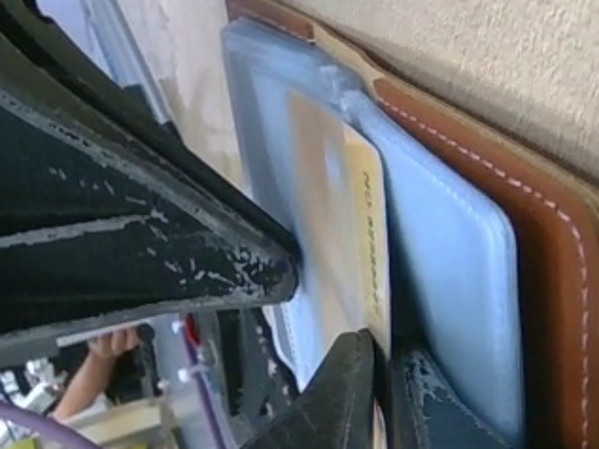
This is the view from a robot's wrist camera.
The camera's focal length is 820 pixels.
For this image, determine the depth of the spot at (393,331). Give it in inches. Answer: Maybe 5.3 inches.
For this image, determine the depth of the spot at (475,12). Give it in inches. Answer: Maybe 4.2 inches.
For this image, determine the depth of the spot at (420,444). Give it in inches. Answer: Maybe 3.6 inches.
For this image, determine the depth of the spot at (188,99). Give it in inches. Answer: Maybe 13.8 inches.
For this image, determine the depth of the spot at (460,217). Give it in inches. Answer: Maybe 3.9 inches.
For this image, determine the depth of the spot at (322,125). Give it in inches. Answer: Maybe 6.0 inches.
